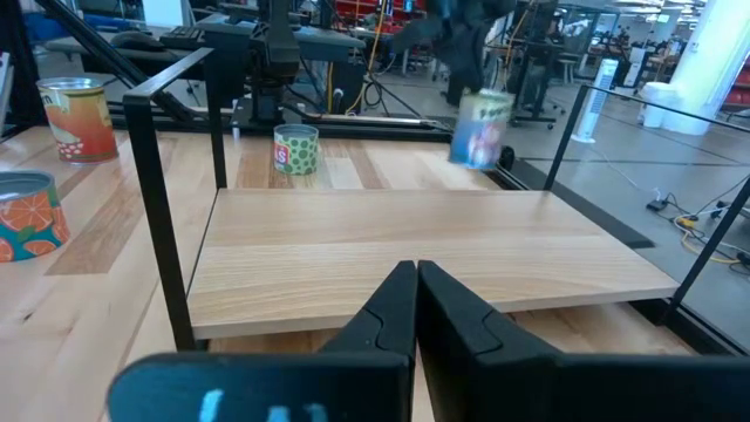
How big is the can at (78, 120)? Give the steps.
Physical size ≈ 11.0 cm
Endpoints: (68, 78), (88, 162)
Apparent size = √((88 - 68)² + (162 - 78)²) = 86 px
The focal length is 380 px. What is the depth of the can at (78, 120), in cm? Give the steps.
Distance = focal length · physical size / apparent size = 380 · 11.0 / 86 = 48.6 cm
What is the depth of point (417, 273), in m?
0.094
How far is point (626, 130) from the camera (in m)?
5.227
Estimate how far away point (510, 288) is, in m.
0.305
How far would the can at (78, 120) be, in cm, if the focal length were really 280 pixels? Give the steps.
Distance = focal length · physical size / apparent size = 280 · 11.0 / 86 = 35.8 cm
